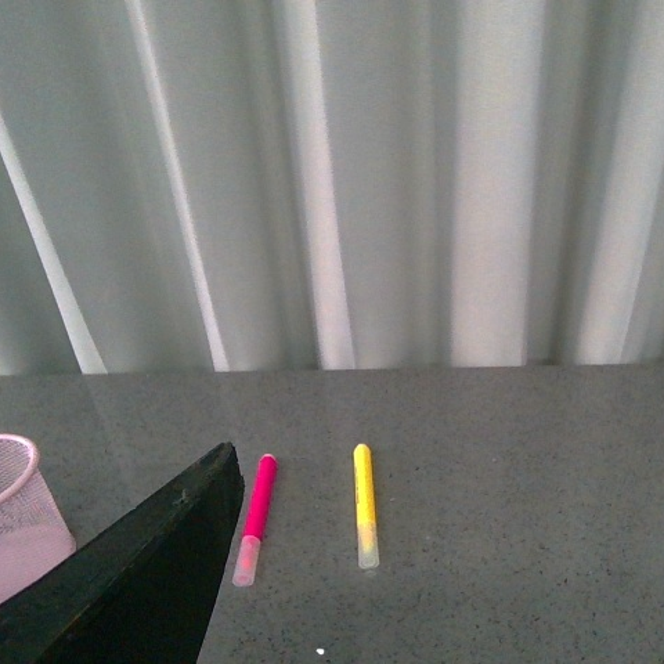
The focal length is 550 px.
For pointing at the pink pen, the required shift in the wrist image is down.
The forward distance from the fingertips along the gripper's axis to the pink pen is 0.23 metres.
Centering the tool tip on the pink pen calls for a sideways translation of 0.14 metres left.
